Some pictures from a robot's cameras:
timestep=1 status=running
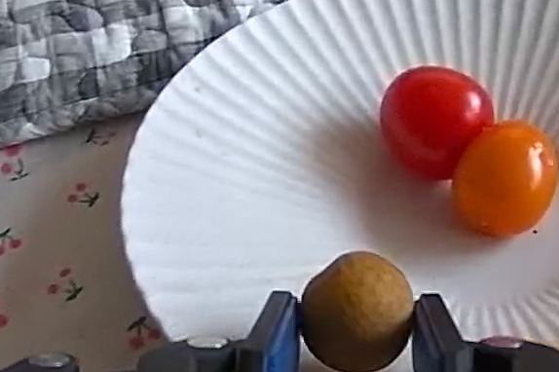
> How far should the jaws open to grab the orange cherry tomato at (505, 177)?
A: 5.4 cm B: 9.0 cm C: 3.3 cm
C
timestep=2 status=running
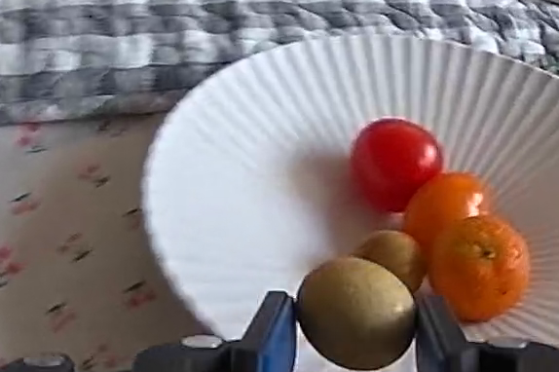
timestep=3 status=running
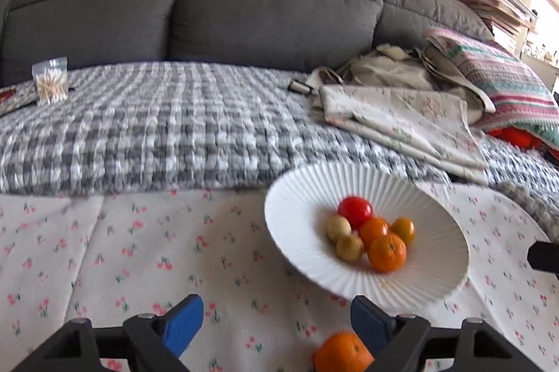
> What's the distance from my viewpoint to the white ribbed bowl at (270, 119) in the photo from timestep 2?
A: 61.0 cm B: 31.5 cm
B
